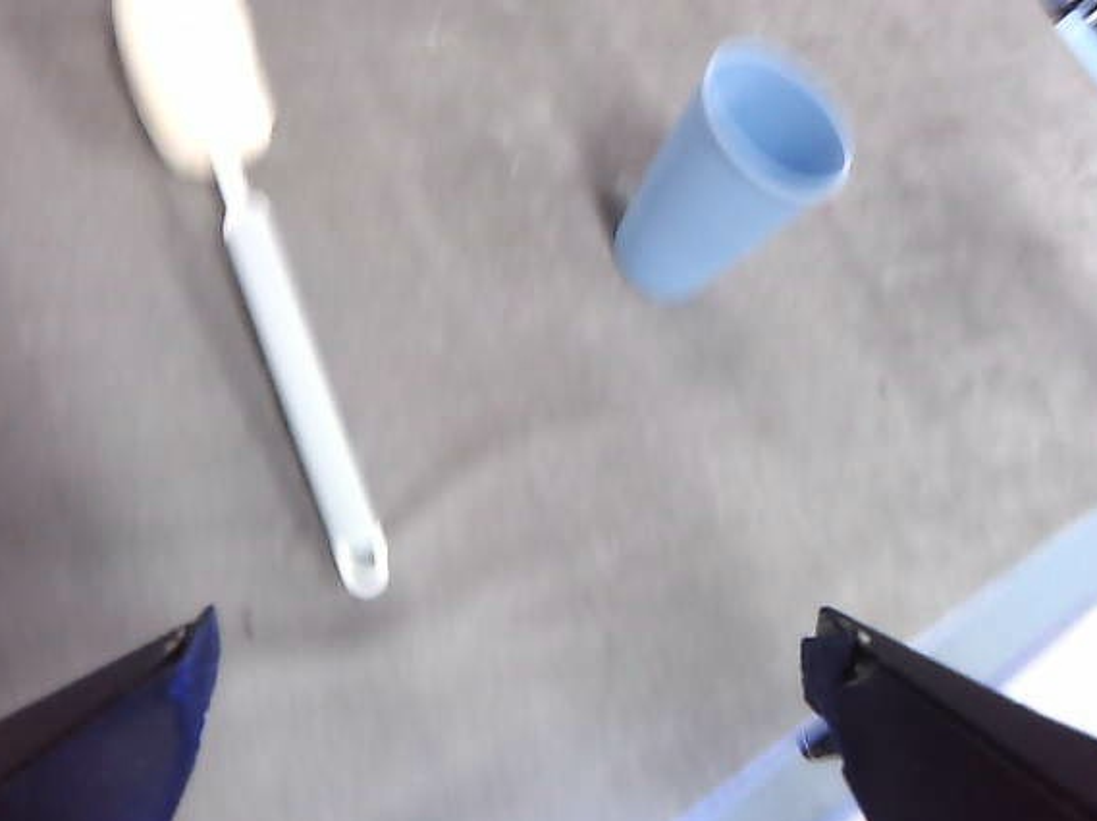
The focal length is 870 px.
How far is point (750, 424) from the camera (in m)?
0.48
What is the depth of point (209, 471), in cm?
34.9
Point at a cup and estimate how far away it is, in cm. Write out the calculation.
Location: (731, 203)
Opposite edges: (663, 146), (790, 219)
Span in pixels = sqrt((790 - 663)^2 + (219 - 146)^2) = 146 px
Real span: about 7.0 cm
Distance = focal length * real span / span in pixels = 870 * 7.0 / 146 = 41.7 cm
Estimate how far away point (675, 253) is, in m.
0.45
